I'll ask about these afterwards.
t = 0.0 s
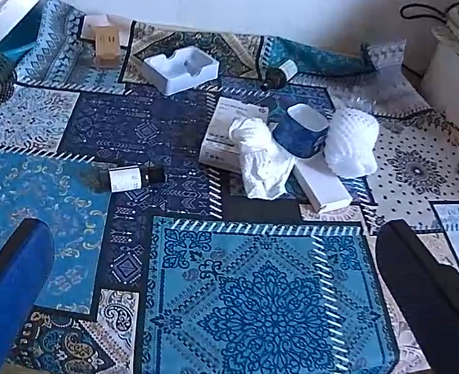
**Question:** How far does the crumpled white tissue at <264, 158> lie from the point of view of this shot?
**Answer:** The camera is 447 millimetres from the crumpled white tissue at <264, 158>.

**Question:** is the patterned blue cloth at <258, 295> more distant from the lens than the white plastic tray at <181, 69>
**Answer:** No

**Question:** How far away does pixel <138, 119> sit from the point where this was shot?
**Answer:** Close to 522 millimetres.

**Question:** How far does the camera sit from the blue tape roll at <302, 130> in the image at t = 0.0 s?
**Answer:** Its depth is about 477 millimetres.

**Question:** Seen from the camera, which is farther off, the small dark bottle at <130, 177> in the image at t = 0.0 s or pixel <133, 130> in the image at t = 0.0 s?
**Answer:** Pixel <133, 130> in the image at t = 0.0 s is more distant.

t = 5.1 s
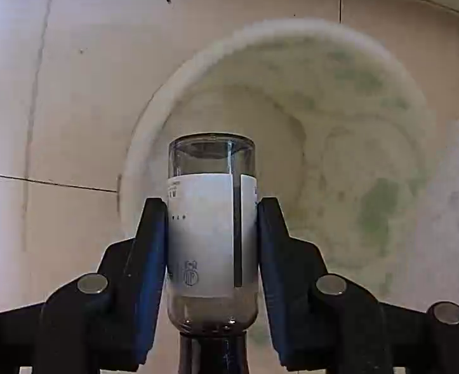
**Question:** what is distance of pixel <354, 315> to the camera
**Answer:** Roughly 68 millimetres.

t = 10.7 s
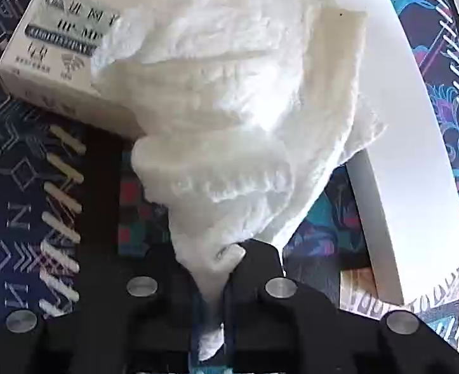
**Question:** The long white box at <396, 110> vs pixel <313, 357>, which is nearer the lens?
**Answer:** Pixel <313, 357> sits closer.

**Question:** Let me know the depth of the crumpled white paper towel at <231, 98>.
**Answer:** Depth: 85 millimetres.

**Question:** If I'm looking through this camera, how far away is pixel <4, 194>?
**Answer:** The depth is 112 millimetres.

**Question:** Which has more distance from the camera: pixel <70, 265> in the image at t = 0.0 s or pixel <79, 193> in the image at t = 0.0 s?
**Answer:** Pixel <79, 193> in the image at t = 0.0 s is more distant.

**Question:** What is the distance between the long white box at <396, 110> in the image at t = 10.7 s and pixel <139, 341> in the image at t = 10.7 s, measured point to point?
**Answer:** approx 127 millimetres

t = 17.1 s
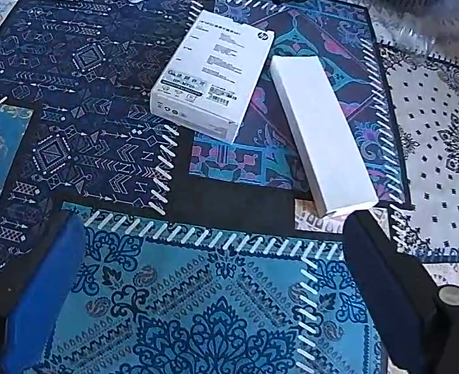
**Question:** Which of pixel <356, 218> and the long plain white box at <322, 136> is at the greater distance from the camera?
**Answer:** Looks like the long plain white box at <322, 136>.

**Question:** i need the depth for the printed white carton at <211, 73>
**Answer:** Close to 300 millimetres.

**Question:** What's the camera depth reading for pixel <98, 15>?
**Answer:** Its depth is about 350 millimetres.

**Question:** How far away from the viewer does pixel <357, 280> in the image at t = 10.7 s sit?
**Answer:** 150 millimetres, roughly.

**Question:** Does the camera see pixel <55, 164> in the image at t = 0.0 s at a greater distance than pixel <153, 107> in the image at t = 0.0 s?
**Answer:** No

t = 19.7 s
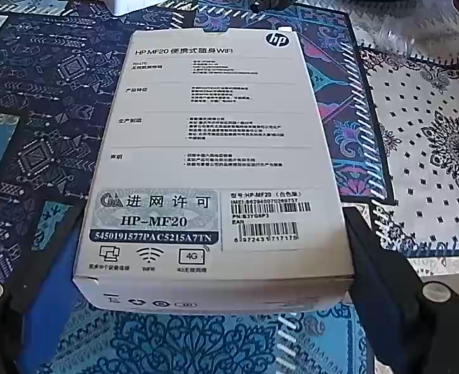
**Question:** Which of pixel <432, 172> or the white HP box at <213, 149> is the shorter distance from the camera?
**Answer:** That would be the white HP box at <213, 149>.

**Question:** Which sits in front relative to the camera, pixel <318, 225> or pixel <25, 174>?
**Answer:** Pixel <318, 225> is closest.

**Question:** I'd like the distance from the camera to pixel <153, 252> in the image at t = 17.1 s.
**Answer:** It's roughly 264 millimetres from the lens.

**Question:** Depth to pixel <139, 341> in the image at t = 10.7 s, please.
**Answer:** It's about 74 millimetres away.

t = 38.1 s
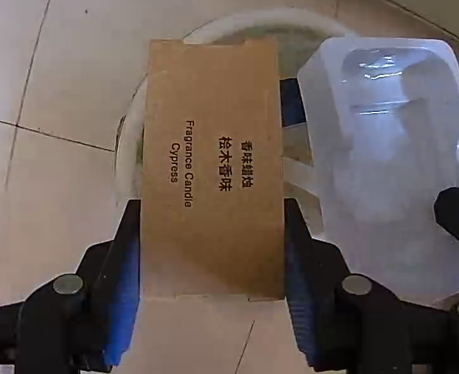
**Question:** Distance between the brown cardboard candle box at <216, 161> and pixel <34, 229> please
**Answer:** Looks like 296 millimetres.

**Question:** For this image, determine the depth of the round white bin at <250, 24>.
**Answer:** Looks like 212 millimetres.

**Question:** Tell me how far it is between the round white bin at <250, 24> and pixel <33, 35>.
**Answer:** About 200 millimetres, straight-line.

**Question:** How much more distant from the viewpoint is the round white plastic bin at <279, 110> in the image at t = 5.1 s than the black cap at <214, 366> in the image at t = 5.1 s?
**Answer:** About 163 millimetres further away.

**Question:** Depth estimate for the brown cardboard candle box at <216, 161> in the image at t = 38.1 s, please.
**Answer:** 105 millimetres, roughly.

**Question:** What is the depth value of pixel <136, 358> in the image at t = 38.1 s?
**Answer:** Close to 399 millimetres.

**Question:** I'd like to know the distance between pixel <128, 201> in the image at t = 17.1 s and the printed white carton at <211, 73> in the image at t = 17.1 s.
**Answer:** It's about 118 millimetres.

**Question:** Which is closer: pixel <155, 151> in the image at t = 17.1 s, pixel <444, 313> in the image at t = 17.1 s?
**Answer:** Pixel <444, 313> in the image at t = 17.1 s is nearer the lens.

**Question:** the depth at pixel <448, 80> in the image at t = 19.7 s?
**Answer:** About 421 millimetres from the camera.

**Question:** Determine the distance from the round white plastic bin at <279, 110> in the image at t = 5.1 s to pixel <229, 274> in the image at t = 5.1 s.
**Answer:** Roughly 180 millimetres in a straight line.

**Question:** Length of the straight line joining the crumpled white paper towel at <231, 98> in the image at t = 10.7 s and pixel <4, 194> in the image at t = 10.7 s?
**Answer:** 81 millimetres

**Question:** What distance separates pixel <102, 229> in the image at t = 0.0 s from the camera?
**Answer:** Estimated at 394 millimetres.

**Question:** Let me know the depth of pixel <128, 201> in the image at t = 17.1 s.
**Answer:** Roughly 276 millimetres.

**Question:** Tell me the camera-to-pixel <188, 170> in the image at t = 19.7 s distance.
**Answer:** 116 millimetres.

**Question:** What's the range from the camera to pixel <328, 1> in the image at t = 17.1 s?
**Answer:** The depth is 425 millimetres.

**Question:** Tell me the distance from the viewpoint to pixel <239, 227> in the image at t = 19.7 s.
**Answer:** Its depth is about 106 millimetres.

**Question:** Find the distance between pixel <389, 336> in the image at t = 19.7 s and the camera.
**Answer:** Pixel <389, 336> in the image at t = 19.7 s sits about 78 millimetres away.

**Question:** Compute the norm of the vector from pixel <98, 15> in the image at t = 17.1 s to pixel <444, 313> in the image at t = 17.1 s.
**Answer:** Roughly 384 millimetres.

